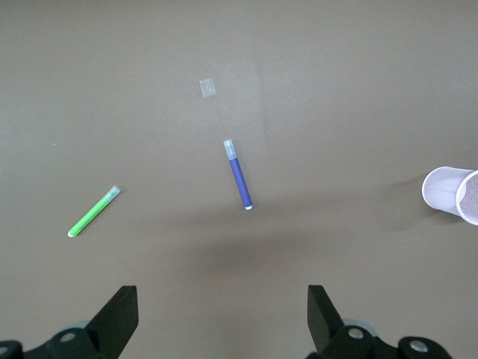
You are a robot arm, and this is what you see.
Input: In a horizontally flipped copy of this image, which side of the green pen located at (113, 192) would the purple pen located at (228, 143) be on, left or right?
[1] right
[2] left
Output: [2] left
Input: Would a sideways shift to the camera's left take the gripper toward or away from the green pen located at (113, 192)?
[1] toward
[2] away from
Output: [1] toward
